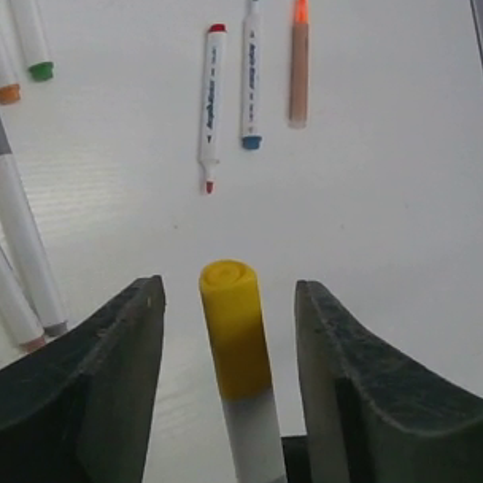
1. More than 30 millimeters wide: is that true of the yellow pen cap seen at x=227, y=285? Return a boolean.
false
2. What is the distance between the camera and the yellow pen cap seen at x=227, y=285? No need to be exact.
0.13 meters
